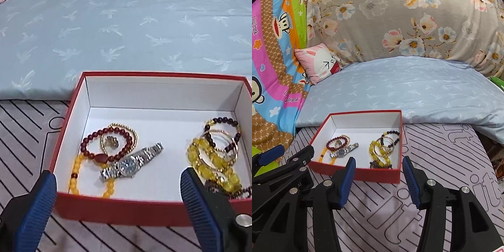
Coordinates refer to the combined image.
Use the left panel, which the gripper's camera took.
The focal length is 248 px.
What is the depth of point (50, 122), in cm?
35.3
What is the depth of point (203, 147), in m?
0.301
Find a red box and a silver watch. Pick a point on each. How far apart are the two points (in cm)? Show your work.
Red box: at (168, 209), depth ≈ 19.9 cm
Silver watch: at (131, 163), depth ≈ 28.8 cm
Offset across the image ≈ 3.5 cm
Depth offset = 28.8 - 19.9 = 8.9 cm
Distance = √(offset across the image² + depth offset²) = √(3.5² + 8.9²) = 9.6 cm
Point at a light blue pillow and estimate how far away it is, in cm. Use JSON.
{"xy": [181, 31], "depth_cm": 47.9}
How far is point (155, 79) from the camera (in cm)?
33.0
